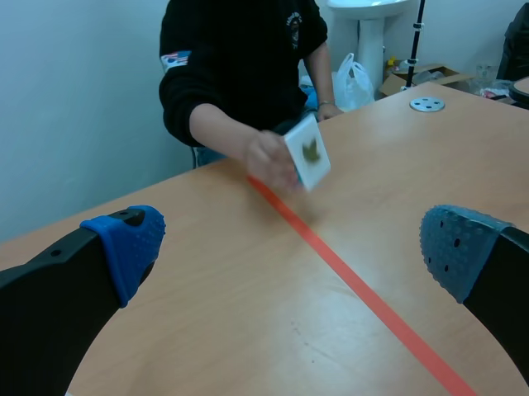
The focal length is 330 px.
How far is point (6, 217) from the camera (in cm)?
85.9
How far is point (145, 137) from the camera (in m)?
1.04
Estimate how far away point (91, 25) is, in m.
0.80
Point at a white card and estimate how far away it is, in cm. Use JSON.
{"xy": [303, 140], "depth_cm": 44.9}
